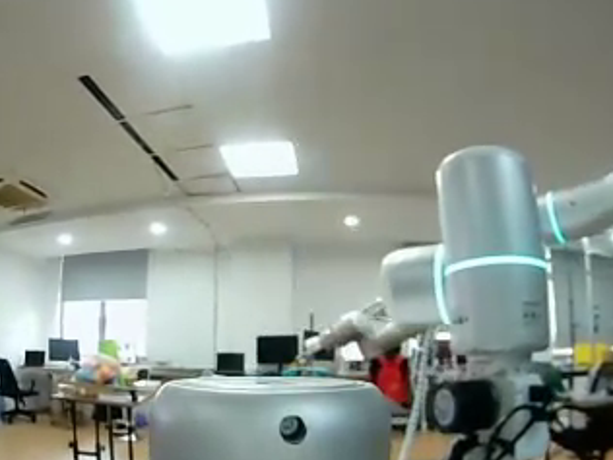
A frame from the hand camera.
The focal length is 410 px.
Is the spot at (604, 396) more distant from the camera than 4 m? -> Nope
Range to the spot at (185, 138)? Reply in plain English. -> The camera sees the spot at (185, 138) at a depth of 3.13 m.
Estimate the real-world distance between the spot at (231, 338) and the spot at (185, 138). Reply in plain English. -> The spot at (185, 138) lies at a distance from the spot at (231, 338) of about 2.58 m.
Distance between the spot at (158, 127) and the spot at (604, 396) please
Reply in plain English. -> The distance separating the spot at (158, 127) and the spot at (604, 396) is roughly 3.41 m.
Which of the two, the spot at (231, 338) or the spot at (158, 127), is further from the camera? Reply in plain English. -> In this photo, of the spot at (231, 338) and the spot at (158, 127), the more distant one is the spot at (231, 338).
